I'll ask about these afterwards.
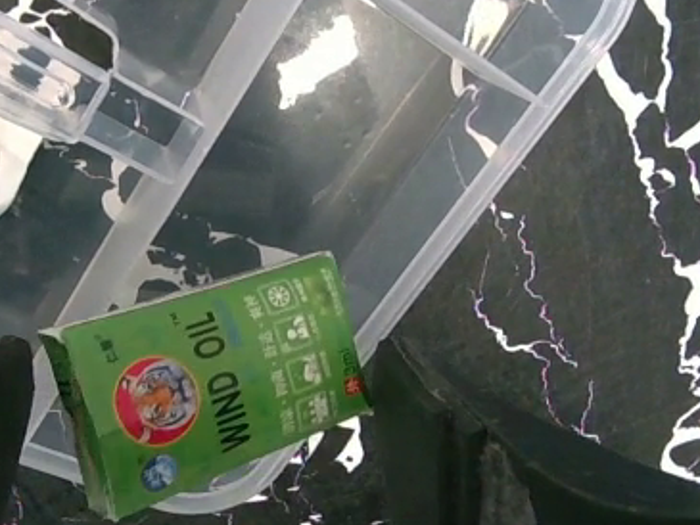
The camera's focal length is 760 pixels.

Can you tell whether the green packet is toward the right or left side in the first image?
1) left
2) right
1)
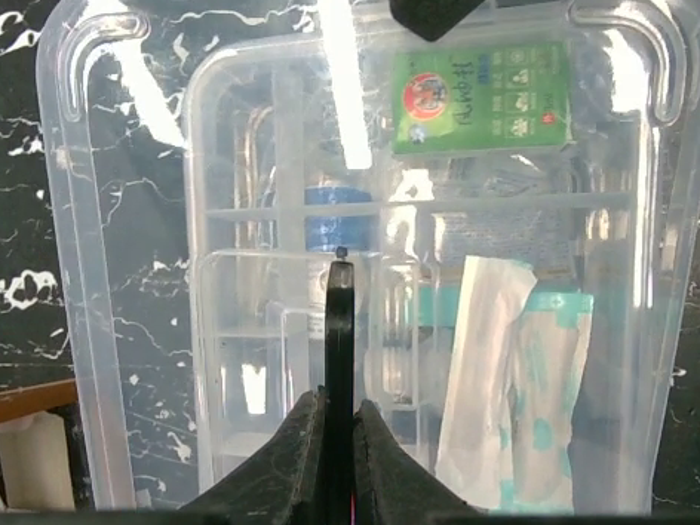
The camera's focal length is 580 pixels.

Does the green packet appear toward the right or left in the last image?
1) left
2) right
2)
